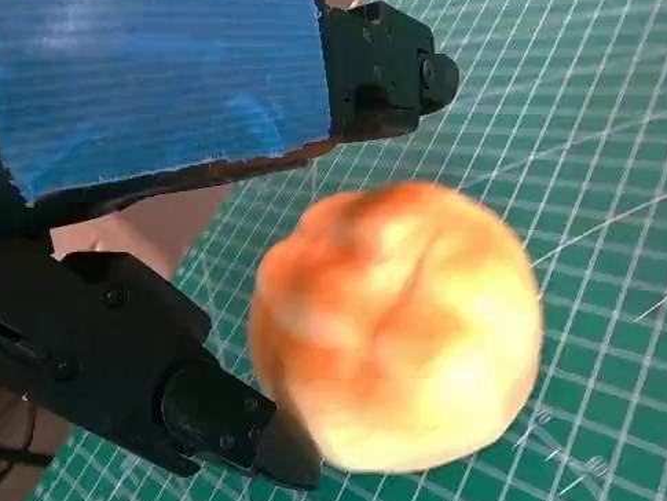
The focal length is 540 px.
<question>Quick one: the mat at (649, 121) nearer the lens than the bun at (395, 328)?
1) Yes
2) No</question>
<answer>2</answer>
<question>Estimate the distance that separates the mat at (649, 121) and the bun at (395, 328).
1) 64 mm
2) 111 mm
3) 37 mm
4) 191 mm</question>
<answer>2</answer>
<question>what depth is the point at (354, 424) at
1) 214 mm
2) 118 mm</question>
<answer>2</answer>
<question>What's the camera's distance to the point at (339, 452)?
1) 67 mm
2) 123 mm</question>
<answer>2</answer>
